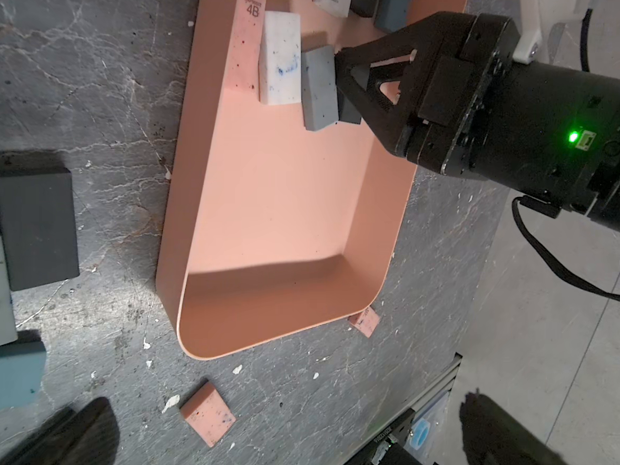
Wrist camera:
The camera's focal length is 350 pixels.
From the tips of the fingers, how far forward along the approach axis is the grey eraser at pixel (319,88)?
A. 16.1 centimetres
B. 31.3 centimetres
A.
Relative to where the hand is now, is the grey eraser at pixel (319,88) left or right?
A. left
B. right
B.
